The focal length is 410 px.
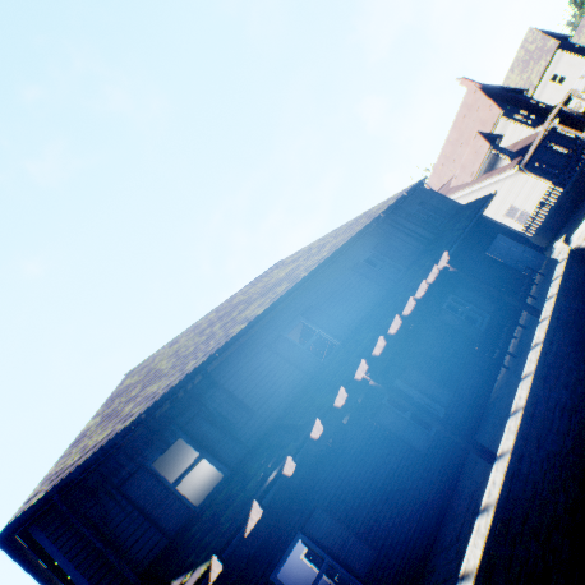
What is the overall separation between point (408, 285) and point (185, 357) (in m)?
7.70

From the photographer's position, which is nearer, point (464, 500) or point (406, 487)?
point (464, 500)

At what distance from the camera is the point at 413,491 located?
9668mm

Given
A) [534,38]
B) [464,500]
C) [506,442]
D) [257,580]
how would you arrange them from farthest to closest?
[534,38], [464,500], [257,580], [506,442]

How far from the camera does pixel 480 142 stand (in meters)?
27.0

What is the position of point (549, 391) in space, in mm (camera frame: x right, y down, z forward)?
(3864, 1486, 5899)

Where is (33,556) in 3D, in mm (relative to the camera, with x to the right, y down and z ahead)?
(-5322, 5471, 8929)

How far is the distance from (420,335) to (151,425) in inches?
335

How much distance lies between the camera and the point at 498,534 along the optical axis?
436cm

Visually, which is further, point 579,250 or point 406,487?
point 406,487

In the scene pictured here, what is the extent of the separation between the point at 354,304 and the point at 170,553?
8.68 meters

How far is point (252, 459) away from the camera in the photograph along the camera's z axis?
9386 mm

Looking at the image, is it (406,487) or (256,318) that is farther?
(256,318)

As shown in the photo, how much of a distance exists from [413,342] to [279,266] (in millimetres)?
9592

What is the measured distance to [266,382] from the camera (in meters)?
11.2

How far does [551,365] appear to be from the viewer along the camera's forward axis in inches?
247

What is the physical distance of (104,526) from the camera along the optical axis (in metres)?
8.34

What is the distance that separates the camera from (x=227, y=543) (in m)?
7.34

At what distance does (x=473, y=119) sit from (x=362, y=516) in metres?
37.1

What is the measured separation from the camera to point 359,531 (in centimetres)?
888

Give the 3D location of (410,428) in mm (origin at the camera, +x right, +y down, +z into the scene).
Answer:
(3192, 3646, 10808)

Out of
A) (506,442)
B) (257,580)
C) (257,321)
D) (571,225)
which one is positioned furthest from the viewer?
(571,225)

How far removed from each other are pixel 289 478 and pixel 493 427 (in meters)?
5.96
